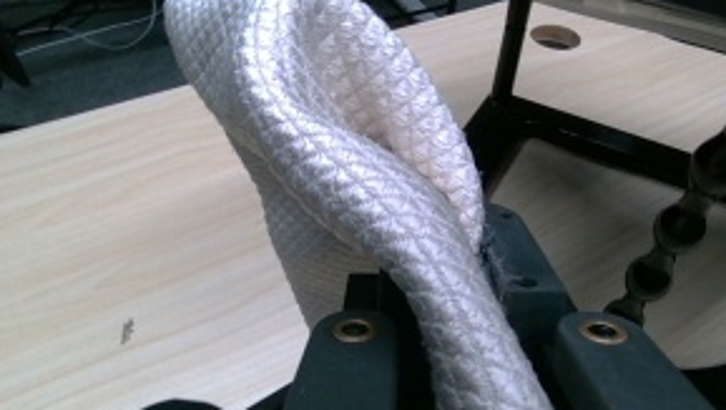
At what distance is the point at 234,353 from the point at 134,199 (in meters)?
0.145

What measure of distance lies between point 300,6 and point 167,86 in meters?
1.583

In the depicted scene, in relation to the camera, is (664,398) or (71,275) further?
(71,275)

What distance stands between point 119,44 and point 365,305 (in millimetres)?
1857

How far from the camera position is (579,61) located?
503mm

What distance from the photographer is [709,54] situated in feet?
1.689

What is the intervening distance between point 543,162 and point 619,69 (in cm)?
16.6

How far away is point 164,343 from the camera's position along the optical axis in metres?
0.303

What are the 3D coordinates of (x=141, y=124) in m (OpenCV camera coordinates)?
(-0.171, -0.062, 0.437)

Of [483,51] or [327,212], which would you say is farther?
[483,51]

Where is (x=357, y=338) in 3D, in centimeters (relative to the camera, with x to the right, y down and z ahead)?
(-0.1, 1.8, 7.3)

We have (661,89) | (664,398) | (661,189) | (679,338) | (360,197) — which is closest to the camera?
(664,398)

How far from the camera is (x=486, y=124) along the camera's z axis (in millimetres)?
419

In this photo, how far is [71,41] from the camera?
1723 millimetres

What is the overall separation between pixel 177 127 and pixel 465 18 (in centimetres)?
31.0

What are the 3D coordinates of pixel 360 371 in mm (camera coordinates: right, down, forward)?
(0, 20, 66)

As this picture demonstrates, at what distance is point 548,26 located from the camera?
1.817ft

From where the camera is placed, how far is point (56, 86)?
1.559m

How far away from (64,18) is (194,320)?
1.852 meters

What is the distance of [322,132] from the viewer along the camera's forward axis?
0.086 metres

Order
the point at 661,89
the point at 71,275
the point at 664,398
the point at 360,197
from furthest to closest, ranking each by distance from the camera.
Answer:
the point at 661,89, the point at 71,275, the point at 360,197, the point at 664,398

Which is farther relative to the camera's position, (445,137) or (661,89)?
(661,89)

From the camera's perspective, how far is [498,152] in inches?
15.96
